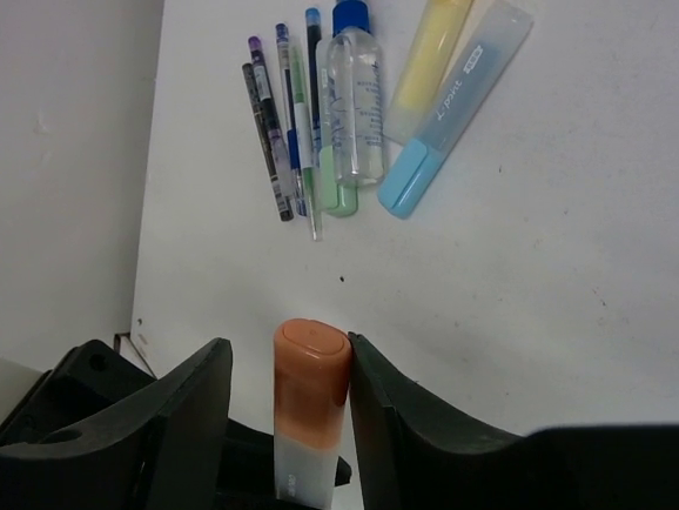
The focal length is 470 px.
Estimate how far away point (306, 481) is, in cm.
16.1
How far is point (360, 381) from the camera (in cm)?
12.0
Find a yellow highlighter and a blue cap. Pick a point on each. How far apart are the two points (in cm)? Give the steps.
Yellow highlighter: at (432, 65), depth ≈ 24.8 cm
Blue cap: at (351, 17), depth ≈ 27.4 cm
Difference across the image ≈ 5.8 cm
Depth difference = 27.4 - 24.8 = 2.6 cm
Total distance = sqrt(difference across the image^2 + depth difference^2) = sqrt(5.8^2 + 2.6^2) = 6.4 cm
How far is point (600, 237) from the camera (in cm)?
20.1
